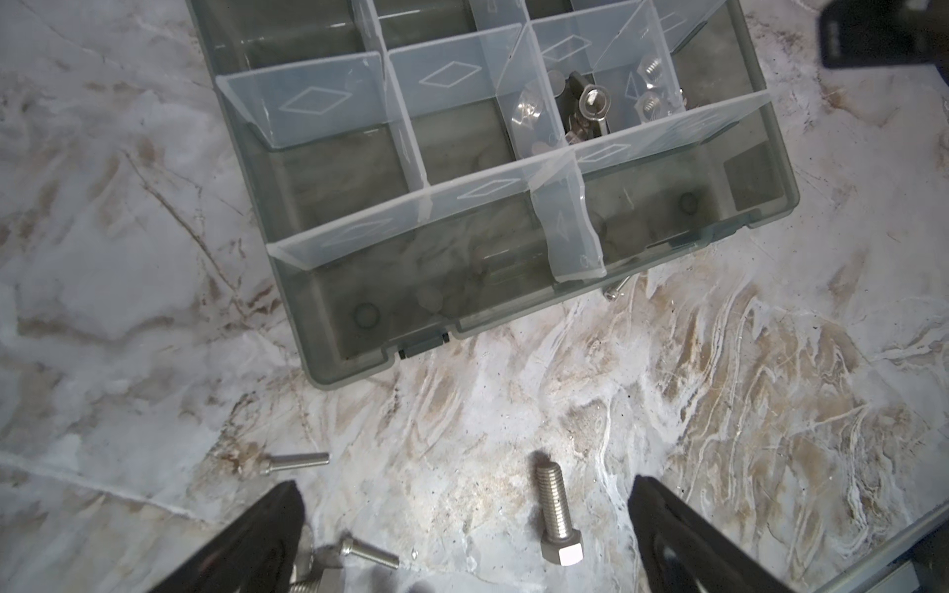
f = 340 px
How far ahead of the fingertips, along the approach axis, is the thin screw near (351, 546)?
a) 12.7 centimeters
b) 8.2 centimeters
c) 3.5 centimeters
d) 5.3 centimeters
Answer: d
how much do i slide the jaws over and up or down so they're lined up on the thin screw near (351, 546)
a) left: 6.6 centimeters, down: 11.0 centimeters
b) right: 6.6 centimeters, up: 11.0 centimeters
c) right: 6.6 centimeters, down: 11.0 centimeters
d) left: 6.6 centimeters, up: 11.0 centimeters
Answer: a
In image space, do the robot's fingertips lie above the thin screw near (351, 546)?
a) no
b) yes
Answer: b
